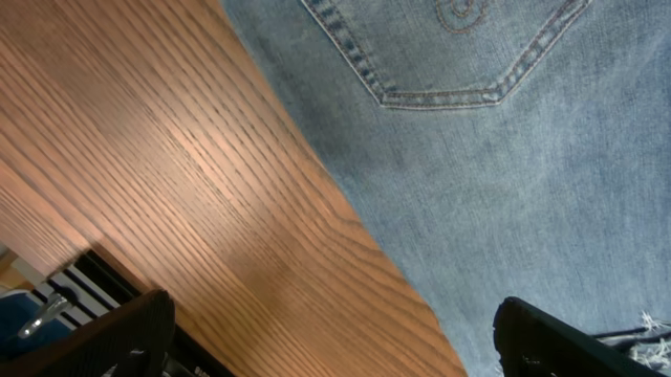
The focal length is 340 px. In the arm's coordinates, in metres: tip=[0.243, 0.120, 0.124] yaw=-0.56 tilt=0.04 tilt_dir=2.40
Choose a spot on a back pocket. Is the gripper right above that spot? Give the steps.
Back pocket: at (441, 53)
Going straight down, the gripper lands at: (344, 150)
Offset right in the image ≈ 0.053 m
Offset up in the image ≈ 0.058 m
Image right, in the arm's axes = (cos(yaw), sin(yaw)) = (cos(-0.56), sin(-0.56)) = (0.847, -0.531)
Image up, in the arm's axes = (-sin(yaw), cos(yaw)) = (0.531, 0.847)
Move = offset right × image right + offset up × image up = 0.053 × (0.847, -0.531) + 0.058 × (0.531, 0.847) = (0.076, 0.021) m
Target = tip + move = (0.243, 0.120) + (0.076, 0.021) = (0.319, 0.141) m
Length of the move = √(0.076² + 0.021²) = 0.079 m
Lined up (within 0.02 m)? 0.079 ≥ 0.02, so no
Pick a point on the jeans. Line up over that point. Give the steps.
Jeans: at (478, 108)
Going straight down, the gripper lands at: (344, 150)
Offset right in the image ≈ 0.079 m
Offset up in the image ≈ 0.028 m
Image right, in the arm's axes = (cos(yaw), sin(yaw)) = (cos(-0.56), sin(-0.56)) = (0.847, -0.531)
Image up, in the arm's axes = (-sin(yaw), cos(yaw)) = (0.531, 0.847)
Move = offset right × image right + offset up × image up = 0.079 × (0.847, -0.531) + 0.028 × (0.531, 0.847) = (0.082, -0.018) m
Target = tip + move = (0.243, 0.120) + (0.082, -0.018) = (0.325, 0.102) m
Length of the move = √(0.082² + (-0.018)²) = 0.084 m
Already lined up (within 0.02 m)? 0.084 ≥ 0.02, so no
